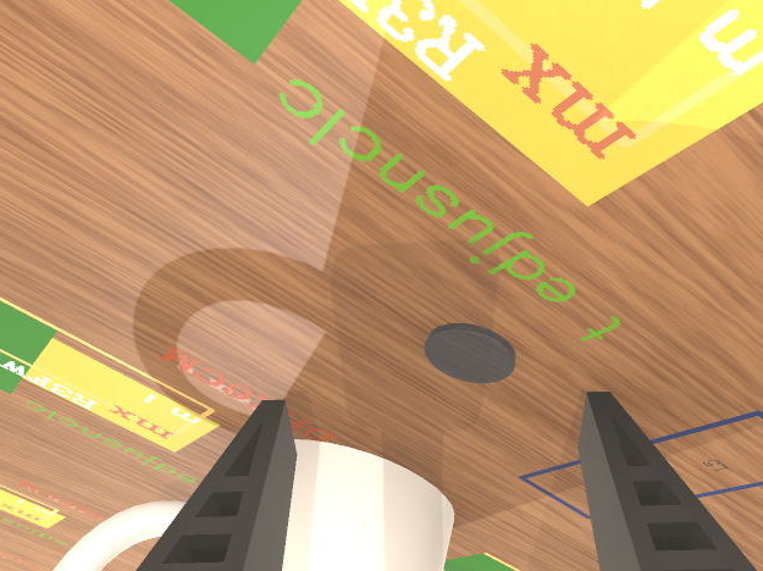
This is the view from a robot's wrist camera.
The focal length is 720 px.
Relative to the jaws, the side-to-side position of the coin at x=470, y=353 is 0.7 cm right.
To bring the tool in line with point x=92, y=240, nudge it left.
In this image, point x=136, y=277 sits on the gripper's left.
